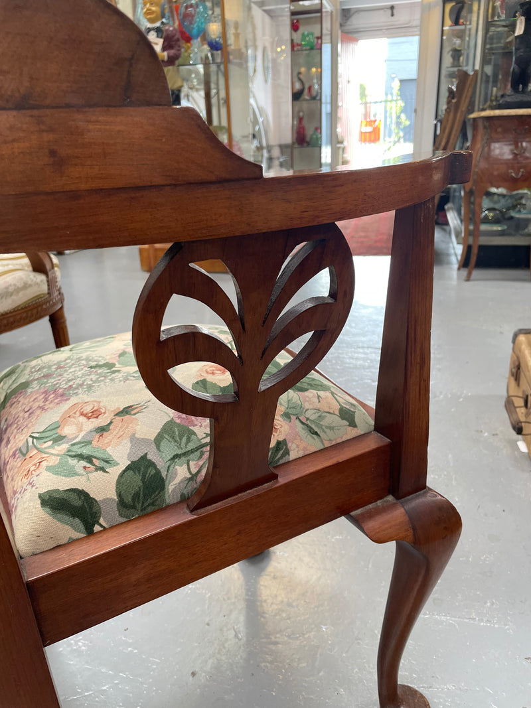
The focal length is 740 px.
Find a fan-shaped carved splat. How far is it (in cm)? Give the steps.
Position in the image: (247, 336)
Endpoints: (188, 504), (282, 232)
Span in the image = sqrt((282 - 188)^2 + (504 - 232)^2) = 288 px
Actual span ≈ 28.0 cm
Distance = focal length * actual span / span in the image = 740 * 28.0 / 288 = 71.9 cm
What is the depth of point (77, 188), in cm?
63.0
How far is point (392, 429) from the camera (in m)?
0.813
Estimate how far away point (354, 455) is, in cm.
80.4
